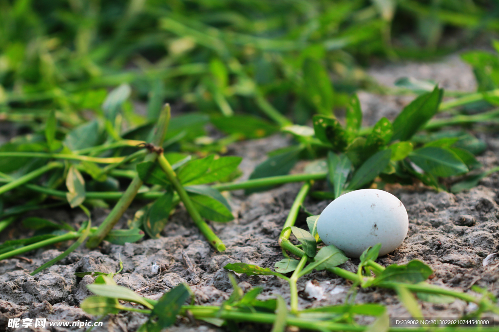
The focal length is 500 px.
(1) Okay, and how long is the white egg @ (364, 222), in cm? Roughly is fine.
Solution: 5 centimeters, roughly.
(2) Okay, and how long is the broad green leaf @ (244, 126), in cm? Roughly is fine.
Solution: 6 centimeters, roughly.
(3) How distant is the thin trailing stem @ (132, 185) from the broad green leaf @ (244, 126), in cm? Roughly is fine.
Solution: My estimate is 15 centimeters.
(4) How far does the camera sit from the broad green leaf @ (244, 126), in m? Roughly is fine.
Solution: Close to 0.44 meters.
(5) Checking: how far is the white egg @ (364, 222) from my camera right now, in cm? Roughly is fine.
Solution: 27 centimeters from the camera.
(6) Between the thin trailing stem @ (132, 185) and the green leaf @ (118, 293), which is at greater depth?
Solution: The thin trailing stem sits farther back.
